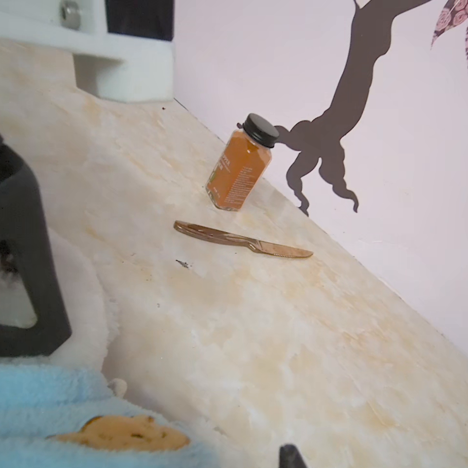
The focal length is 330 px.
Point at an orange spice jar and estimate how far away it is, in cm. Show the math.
Location: (246, 154)
Endpoints: (223, 153), (261, 174)
Size in pixels = √((261 - 223)² + (174 - 153)²) = 43 px
Actual size ≈ 5.2 cm
Distance from the camera = focal length · actual size / size in pixels = 330 · 5.2 / 43 = 39.9 cm
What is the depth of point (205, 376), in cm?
25.8
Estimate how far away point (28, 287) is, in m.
0.112
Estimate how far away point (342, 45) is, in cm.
49.0
